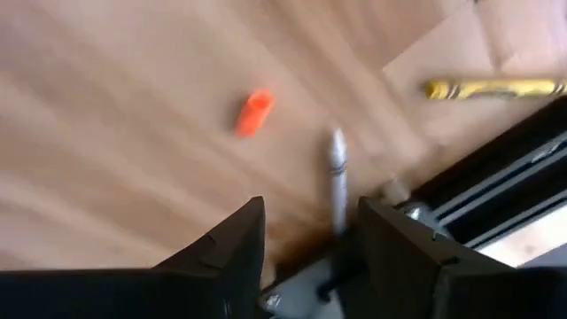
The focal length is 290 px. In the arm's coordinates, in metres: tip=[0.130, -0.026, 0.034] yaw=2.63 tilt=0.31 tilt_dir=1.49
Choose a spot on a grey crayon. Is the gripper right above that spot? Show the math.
Grey crayon: at (337, 178)
Where the gripper would land: (297, 136)
Offset right in the image: about 0.023 m
Offset up in the image: about -0.029 m
Image right, in the arm's axes = (cos(yaw), sin(yaw)) = (cos(2.63), sin(2.63)) = (-0.872, 0.490)
Image up, in the arm's axes = (-sin(yaw), cos(yaw)) = (-0.490, -0.872)
Move = offset right * image right + offset up * image up = 0.023 * (-0.872, 0.490) + (-0.029) * (-0.490, -0.872) = (-0.006, 0.037) m
Target = tip + move = (0.130, -0.026) + (-0.006, 0.037) = (0.124, 0.011) m
Length of the move = sqrt((-0.006)^2 + 0.037^2) = 0.037 m
Lined up (within 0.02 m)? 0.037 >= 0.02, so no
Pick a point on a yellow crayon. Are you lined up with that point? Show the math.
Yellow crayon: at (493, 88)
Where the gripper would land: (297, 136)
Offset right in the image: about 0.102 m
Offset up in the image: about 0.022 m
Image right, in the arm's axes = (cos(yaw), sin(yaw)) = (cos(2.63), sin(2.63)) = (-0.872, 0.490)
Image up, in the arm's axes = (-sin(yaw), cos(yaw)) = (-0.490, -0.872)
Move = offset right * image right + offset up * image up = 0.102 * (-0.872, 0.490) + 0.022 * (-0.490, -0.872) = (-0.100, 0.031) m
Target = tip + move = (0.130, -0.026) + (-0.100, 0.031) = (0.030, 0.005) m
Length of the move = sqrt((-0.100)^2 + 0.031^2) = 0.105 m
Lined up (within 0.02 m)? 0.105 >= 0.02, so no
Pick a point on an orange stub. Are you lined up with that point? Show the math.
Orange stub: at (254, 112)
Where the gripper would land: (297, 136)
Offset right in the image: about -0.021 m
Offset up in the image: about 0.018 m
Image right, in the arm's axes = (cos(yaw), sin(yaw)) = (cos(2.63), sin(2.63)) = (-0.872, 0.490)
Image up, in the arm's axes = (-sin(yaw), cos(yaw)) = (-0.490, -0.872)
Move = offset right * image right + offset up * image up = -0.021 * (-0.872, 0.490) + 0.018 * (-0.490, -0.872) = (0.009, -0.026) m
Target = tip + move = (0.130, -0.026) + (0.009, -0.026) = (0.139, -0.052) m
Length of the move = sqrt(0.009^2 + (-0.026)^2) = 0.028 m
Lined up (within 0.02 m)? 0.028 >= 0.02, so no
